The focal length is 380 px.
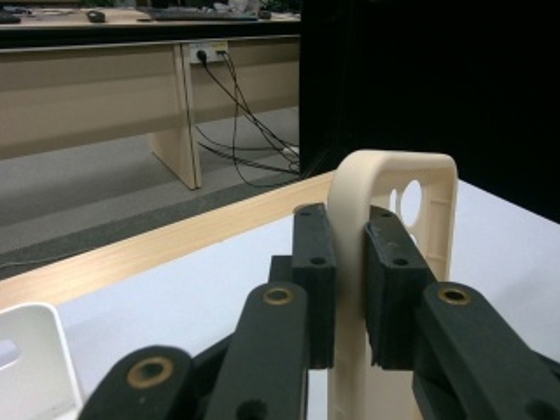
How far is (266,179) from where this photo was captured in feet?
6.78

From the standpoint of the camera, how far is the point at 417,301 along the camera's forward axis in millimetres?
77

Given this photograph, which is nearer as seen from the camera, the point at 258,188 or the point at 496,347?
the point at 496,347

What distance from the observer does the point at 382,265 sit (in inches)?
3.09

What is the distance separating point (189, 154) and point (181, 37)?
721mm

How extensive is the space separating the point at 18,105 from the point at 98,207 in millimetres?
558

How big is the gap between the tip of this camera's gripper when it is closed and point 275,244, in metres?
0.35

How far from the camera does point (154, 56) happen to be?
1.58m

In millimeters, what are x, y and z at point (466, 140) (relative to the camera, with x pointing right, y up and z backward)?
(580, 215, -1133)

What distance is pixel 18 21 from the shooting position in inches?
52.81

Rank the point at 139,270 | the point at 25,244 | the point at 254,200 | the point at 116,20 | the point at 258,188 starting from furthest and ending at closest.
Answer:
the point at 258,188 → the point at 25,244 → the point at 116,20 → the point at 254,200 → the point at 139,270

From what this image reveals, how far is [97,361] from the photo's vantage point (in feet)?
1.07

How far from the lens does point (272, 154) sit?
2292 millimetres

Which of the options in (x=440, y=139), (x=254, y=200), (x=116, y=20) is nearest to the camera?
(x=254, y=200)

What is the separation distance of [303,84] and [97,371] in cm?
132.8

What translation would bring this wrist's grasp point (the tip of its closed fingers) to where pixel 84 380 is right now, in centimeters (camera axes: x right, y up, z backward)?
(-17.3, -12.8, -20.1)

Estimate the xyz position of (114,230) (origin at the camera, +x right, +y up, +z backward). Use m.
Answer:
(-0.707, -0.087, -1.695)

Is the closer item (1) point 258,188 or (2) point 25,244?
(2) point 25,244

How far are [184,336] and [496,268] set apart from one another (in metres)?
0.35

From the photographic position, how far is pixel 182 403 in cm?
5.5

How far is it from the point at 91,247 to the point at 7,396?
1.44 metres

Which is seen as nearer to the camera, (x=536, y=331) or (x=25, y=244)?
(x=536, y=331)

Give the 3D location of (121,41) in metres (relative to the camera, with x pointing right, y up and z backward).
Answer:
(-0.448, 0.481, -1.115)

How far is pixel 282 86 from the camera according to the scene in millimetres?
1919

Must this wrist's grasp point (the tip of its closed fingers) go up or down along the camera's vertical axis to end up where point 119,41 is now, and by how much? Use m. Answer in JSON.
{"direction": "up", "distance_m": 0.488}

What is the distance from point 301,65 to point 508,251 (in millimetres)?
1163

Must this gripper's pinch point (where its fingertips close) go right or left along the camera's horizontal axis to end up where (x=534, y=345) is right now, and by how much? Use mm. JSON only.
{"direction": "right", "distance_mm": 219}
